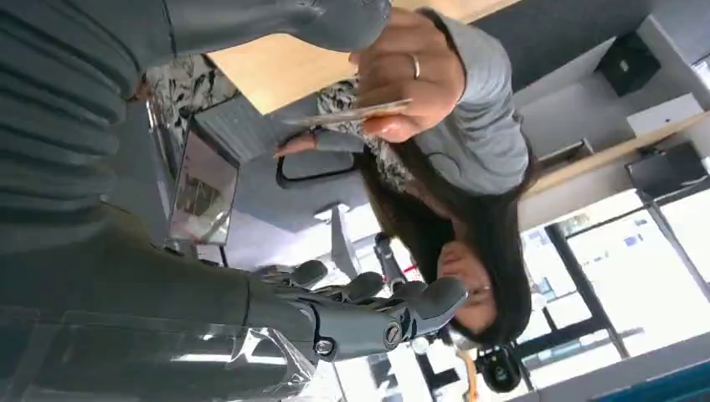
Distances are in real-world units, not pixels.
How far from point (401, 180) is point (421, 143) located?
0.126m

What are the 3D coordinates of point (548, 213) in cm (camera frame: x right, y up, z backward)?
(139.4, -7.5, -260.1)

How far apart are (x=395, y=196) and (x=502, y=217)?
27.3cm

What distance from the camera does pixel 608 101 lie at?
2.798m

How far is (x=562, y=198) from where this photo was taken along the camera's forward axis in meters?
2.595

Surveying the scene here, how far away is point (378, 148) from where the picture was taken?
829 millimetres

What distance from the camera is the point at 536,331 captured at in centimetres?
450.1

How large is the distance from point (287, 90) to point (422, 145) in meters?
0.281

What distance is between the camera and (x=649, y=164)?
8.044 ft

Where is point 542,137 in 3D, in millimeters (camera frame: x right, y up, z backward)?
(1512, 531, -2908)

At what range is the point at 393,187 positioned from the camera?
86.9 cm

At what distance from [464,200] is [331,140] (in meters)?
0.427

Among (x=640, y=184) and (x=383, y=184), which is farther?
(x=640, y=184)

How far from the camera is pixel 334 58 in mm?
576

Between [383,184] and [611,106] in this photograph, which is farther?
[611,106]

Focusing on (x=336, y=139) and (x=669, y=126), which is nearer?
(x=336, y=139)

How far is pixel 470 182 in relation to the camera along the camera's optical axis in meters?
0.691
